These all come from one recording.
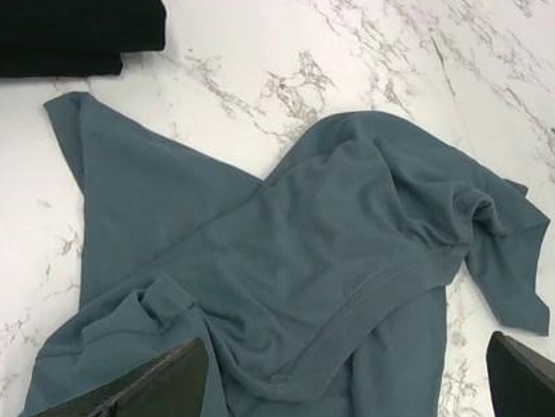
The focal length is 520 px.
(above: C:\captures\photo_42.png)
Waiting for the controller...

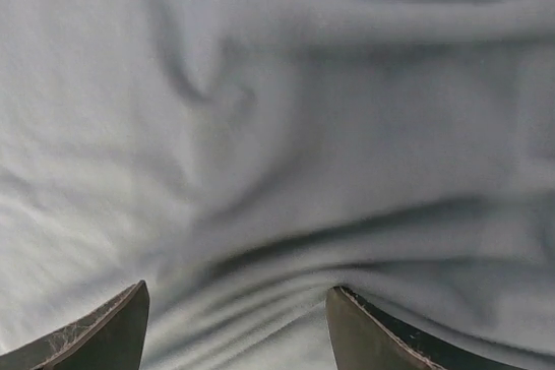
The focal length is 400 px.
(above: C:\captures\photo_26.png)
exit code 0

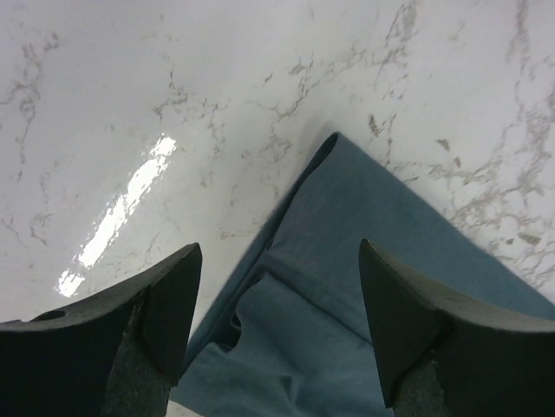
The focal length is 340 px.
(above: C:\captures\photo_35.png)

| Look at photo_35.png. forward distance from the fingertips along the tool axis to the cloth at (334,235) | 7 centimetres |
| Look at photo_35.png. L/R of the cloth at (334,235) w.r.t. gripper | right |
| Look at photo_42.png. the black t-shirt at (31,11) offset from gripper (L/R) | left 23 centimetres |
